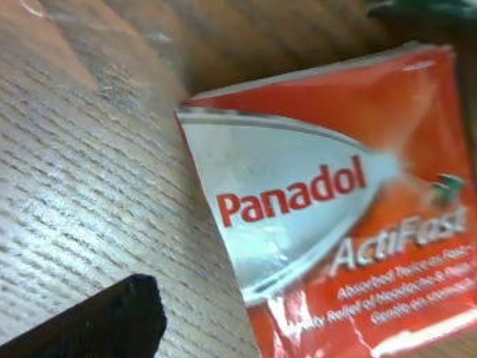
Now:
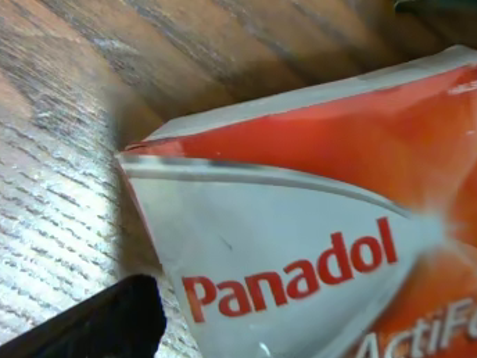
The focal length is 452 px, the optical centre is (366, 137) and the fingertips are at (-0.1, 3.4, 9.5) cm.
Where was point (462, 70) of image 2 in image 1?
[411, 55]
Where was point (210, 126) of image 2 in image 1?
[236, 90]
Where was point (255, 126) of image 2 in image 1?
[268, 90]
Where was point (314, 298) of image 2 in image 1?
[308, 210]
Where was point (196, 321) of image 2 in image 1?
[225, 226]
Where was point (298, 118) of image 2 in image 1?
[298, 85]
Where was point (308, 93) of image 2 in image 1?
[303, 71]
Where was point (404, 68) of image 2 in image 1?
[372, 56]
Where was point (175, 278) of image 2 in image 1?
[211, 196]
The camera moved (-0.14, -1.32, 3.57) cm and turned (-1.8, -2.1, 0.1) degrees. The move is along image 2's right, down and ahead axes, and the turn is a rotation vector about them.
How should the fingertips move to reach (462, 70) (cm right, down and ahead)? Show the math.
Match in image 1: (411, 55)
Lens distortion: small
With the camera's turn undone = (411, 55) rotated by (1.8, 2.1, -0.1) degrees = (428, 40)
Disparity in x = 428 - 462 = -34 px
Pixels from centre = 428 - 366 = 62 px
Depth = (focal length * move right - pixels from centre * move ahead) / disparity = (452 * (-0.14) - 62 * 3.57) / (-34) = (-63.28 - 221.34) / (-34) = -284.62 / (-34) = 8.4 cm
Right of the camera = (x - centre x) * depth / focal length = (462 - 366) * 8.4 / 452 = 1.8 cm
Down from the camera = (y - centre y) * depth / focal length = (70 - 137) * 8.4 / 452 = -1.2 cm
From the fingertips = (right, down, depth) - fingertips = (1.8, -1.2, 8.4) - (-0.1, 3.4, 9.5) = (1.9, -4.6, -1.1) cm
Is that point where the fingertips would close? no
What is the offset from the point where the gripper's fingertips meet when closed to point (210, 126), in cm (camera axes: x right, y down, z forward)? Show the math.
Match in image 1: (236, 90)
Lens distortion: small
With the camera's turn undone = (236, 90) rotated by (1.8, 2.1, -0.1) degrees = (253, 76)
Disparity in y = 76 - 126 = -50 px
Pixels from centre = 76 - 137 = -61 px
Depth = (focal length * move down - pixels from centre * move ahead) / disparity = (452 * (-1.32) - (-61) * 3.57) / (-50) = (-596.64 - (-217.77)) / (-50) = -378.87 / (-50) = 7.6 cm
Right of the camera = (x - centre x) * depth / focal length = (210 - 366) * 7.6 / 452 = -2.6 cm
Down from the camera = (y - centre y) * depth / focal length = (126 - 137) * 7.6 / 452 = -0.2 cm
From the fingertips = (right, down, depth) - fingertips = (-2.6, -0.2, 7.6) - (-0.1, 3.4, 9.5) = (-2.5, -3.6, -1.9) cm
Is that point where the fingertips would close? no
